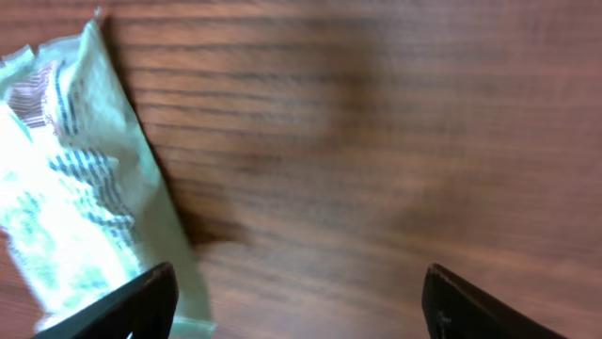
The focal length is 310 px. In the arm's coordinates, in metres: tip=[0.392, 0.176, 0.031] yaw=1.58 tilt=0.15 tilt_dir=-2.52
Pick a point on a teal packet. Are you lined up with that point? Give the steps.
Teal packet: pixel (90, 224)
Where the gripper would land: (305, 224)
Gap right in the picture ≈ -0.078 m
Gap up in the picture ≈ 0.008 m
Picture right, in the arm's axes = (cos(yaw), sin(yaw)) = (cos(1.58), sin(1.58)) = (-0.009, 1.000)
Picture up, in the arm's axes = (-sin(yaw), cos(yaw)) = (-1.000, -0.009)
Move = gap right · picture right + gap up · picture up = -0.078 · (-0.009, 1.000) + 0.008 · (-1.000, -0.009) = (-0.007, -0.078) m
Goal = tip + move = (0.392, 0.176) + (-0.007, -0.078) = (0.385, 0.098) m
Distance to move = √((-0.007)² + (-0.078)²) = 0.078 m
Lined up (within 0.02 m)? 0.078 ≥ 0.02, so no
